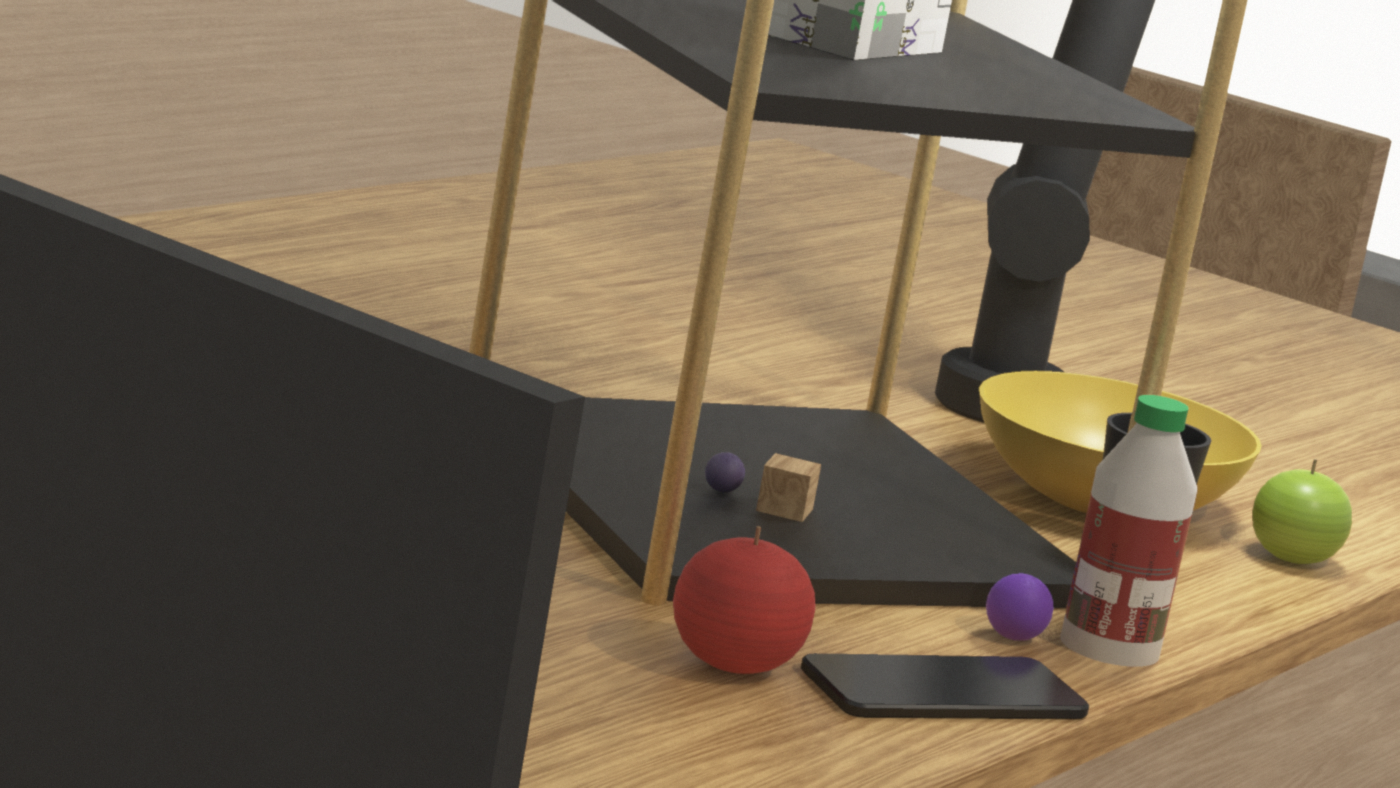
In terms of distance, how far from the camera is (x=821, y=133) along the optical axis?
7.163 meters

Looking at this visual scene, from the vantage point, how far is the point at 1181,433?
2087 millimetres

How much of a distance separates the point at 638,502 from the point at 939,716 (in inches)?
11.87

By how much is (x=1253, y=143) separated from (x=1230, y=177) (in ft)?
0.199

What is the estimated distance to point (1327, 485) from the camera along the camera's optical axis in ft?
7.098

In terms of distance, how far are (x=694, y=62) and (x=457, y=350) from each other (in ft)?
1.866

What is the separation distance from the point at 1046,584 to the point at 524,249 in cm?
77.3

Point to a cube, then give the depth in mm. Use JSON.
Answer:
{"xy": [788, 487], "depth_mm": 2031}

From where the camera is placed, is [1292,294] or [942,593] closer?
[942,593]

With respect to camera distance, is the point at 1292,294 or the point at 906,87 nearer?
the point at 906,87

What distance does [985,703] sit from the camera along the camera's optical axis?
180.5cm

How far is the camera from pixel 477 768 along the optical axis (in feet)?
4.407

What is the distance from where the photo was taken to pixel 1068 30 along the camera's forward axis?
2.332 metres

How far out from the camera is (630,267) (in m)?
2.648

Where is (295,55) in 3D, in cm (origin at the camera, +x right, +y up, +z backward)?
(-86.8, 72.6, -699.1)

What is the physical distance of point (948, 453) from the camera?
229.2 centimetres

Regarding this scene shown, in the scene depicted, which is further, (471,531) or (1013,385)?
(1013,385)

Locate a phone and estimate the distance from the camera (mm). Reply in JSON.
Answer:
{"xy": [943, 686], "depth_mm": 1819}

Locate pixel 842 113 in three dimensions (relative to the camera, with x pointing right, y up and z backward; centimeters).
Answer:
(8.1, 15.8, -184.1)
